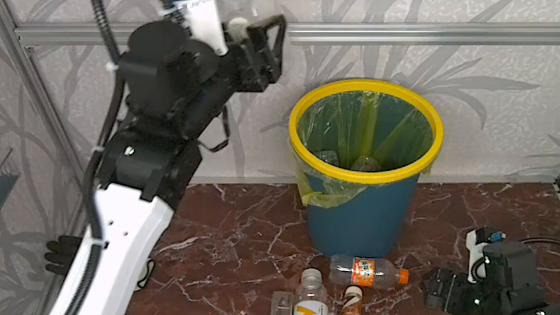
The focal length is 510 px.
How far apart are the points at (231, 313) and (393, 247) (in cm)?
38.3
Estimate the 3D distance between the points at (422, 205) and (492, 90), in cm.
29.6
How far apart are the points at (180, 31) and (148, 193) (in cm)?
15.7
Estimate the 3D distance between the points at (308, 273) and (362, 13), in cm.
51.8
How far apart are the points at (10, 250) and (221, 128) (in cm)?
61.4
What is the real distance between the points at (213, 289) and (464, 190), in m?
0.646
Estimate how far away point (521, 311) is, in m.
0.645
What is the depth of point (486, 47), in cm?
102.2
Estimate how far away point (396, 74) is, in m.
1.077
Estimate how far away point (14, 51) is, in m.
0.974
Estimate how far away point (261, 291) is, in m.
1.035
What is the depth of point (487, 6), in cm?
96.5
